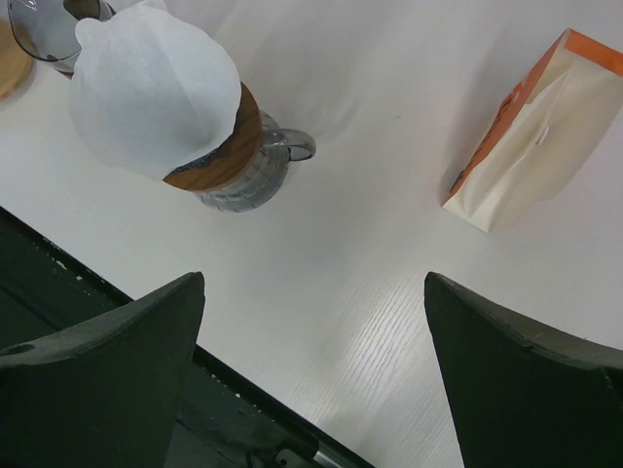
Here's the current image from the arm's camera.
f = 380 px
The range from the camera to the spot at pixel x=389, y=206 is 39 cm.
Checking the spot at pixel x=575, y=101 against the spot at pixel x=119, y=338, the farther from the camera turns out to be the spot at pixel x=575, y=101.
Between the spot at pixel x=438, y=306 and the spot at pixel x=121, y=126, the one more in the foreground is the spot at pixel x=438, y=306.
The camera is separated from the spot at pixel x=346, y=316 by 39 cm.
